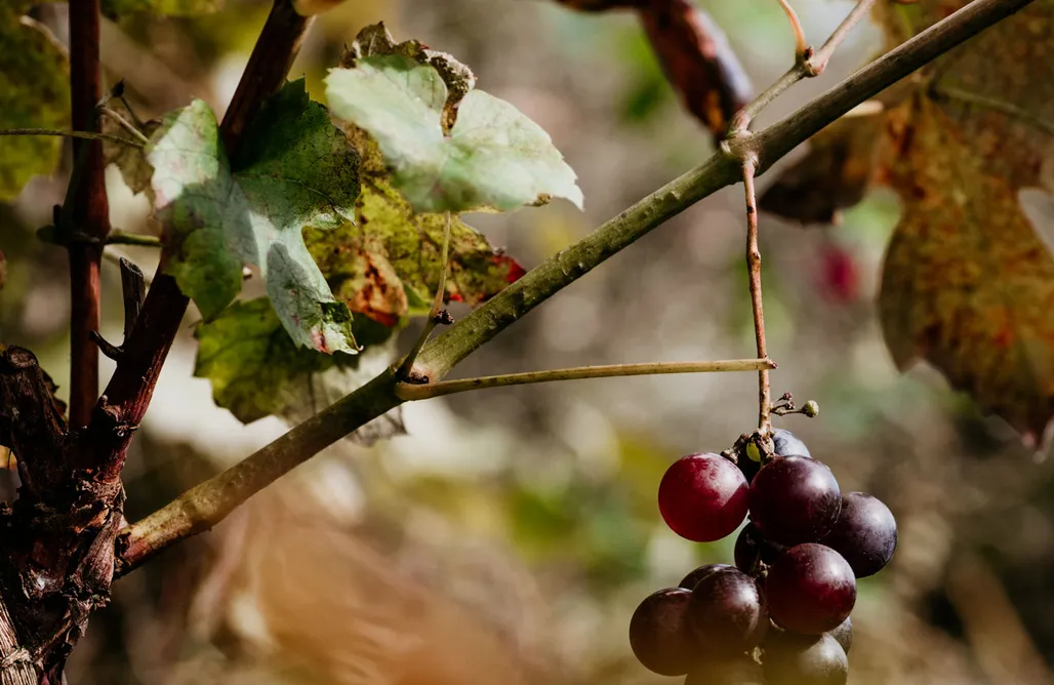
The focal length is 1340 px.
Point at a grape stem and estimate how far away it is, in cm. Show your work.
Location: (572, 374)
Opposite edges: (396, 390), (772, 362)
Size in pixels = √((772 - 396)² + (390 - 362)²) = 377 px
Real size ≈ 6.7 cm
Distance = focal length · real size / size in pixels = 1340 · 6.7 / 377 = 23.8 cm
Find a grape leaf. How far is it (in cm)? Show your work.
Location: (256, 210)
Opposite edges: (201, 103), (322, 351)
Size in pixels = √((322 - 201)² + (351 - 103)²) = 276 px
Real size ≈ 4.8 cm
Distance = focal length · real size / size in pixels = 1340 · 4.8 / 276 = 23.3 cm
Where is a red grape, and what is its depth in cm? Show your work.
Location: (703, 497)
Opposite edges: (659, 494), (746, 499)
Size in pixels = √((746 - 659)² + (499 - 494)²) = 87 px
Real size ≈ 1.6 cm
Distance = focal length · real size / size in pixels = 1340 · 1.6 / 87 = 24.6 cm
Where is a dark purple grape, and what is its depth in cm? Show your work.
Location: (810, 589)
Opposite edges: (765, 585), (855, 594)
Size in pixels = √((855 - 765)² + (594 - 585)²) = 90 px
Real size ≈ 1.6 cm
Distance = focal length · real size / size in pixels = 1340 · 1.6 / 90 = 23.8 cm
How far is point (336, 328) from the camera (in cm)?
23.9
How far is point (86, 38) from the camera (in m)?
0.280
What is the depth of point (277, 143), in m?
0.237
